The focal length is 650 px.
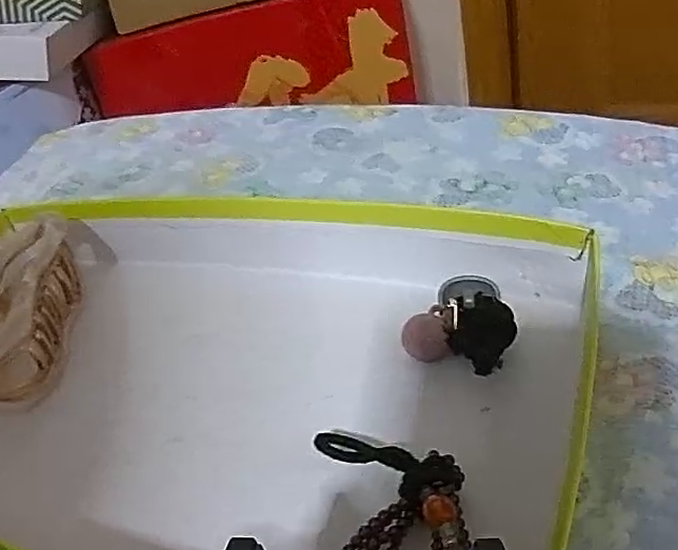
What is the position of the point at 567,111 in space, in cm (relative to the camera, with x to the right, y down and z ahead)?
(34.5, -26.1, 93.5)

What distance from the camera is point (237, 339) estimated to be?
9.32 inches

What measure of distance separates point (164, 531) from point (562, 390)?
13.0 centimetres

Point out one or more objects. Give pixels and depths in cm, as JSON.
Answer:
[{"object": "black-and-pink charm", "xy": [465, 328], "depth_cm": 19.8}]

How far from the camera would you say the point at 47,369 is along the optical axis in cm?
23.2

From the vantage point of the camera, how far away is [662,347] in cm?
20.0

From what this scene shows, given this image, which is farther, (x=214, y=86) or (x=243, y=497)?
(x=214, y=86)

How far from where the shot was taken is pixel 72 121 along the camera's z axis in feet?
2.49

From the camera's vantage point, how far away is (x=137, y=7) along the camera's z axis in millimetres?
727

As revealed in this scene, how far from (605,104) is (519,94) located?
0.14 meters

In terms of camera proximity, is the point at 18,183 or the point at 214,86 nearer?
the point at 18,183

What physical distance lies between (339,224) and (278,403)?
71 mm

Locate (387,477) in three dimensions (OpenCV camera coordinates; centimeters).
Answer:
(1.4, 5.8, 17.9)

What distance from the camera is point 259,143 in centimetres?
36.0

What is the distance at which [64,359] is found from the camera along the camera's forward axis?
24.4 centimetres

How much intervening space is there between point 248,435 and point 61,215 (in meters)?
0.14

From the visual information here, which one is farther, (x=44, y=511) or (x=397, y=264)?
(x=397, y=264)

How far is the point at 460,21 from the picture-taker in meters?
0.89
